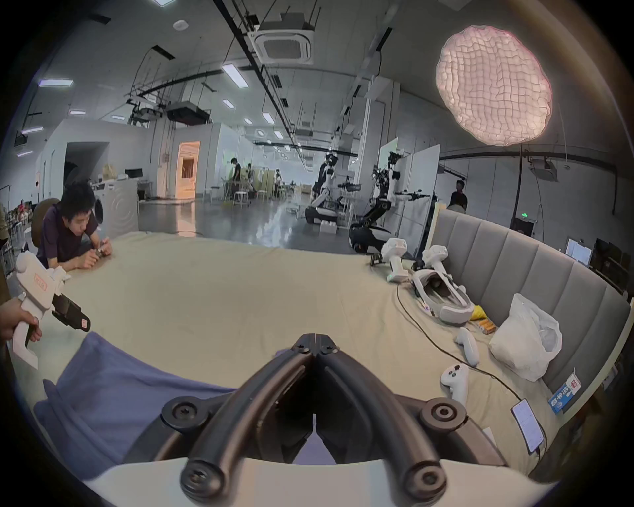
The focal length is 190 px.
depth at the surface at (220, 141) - 530 cm
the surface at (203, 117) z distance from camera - 465 cm
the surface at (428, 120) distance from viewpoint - 482 cm
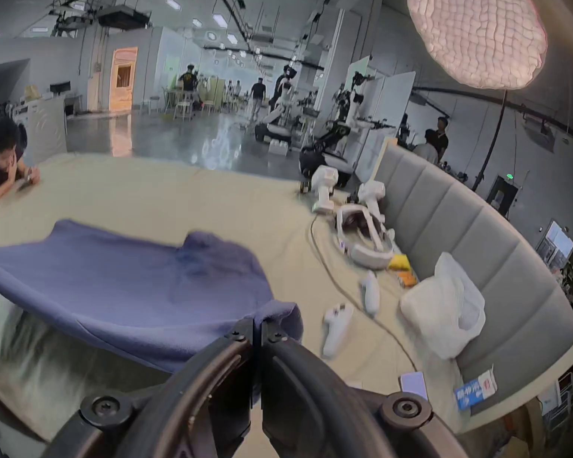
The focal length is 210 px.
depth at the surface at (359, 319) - 48 cm
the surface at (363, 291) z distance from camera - 56 cm
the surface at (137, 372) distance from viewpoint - 23 cm
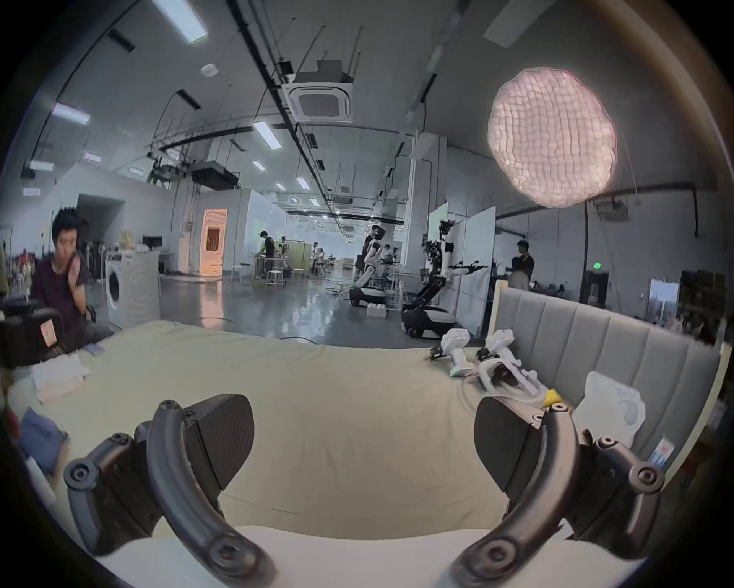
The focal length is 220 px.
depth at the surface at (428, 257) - 284 cm
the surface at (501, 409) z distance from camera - 7 cm
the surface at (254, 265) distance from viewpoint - 604 cm
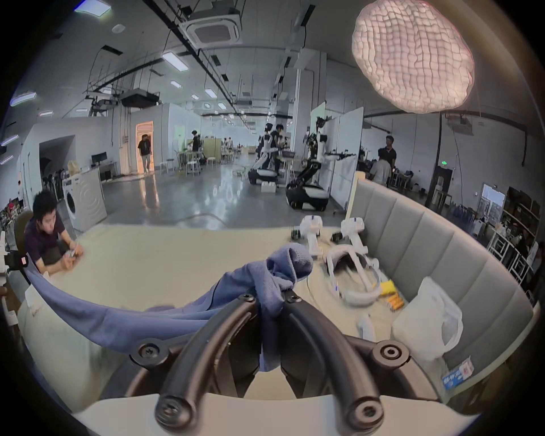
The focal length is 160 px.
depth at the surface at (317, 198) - 245 cm
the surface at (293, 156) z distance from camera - 362 cm
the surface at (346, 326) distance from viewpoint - 40 cm
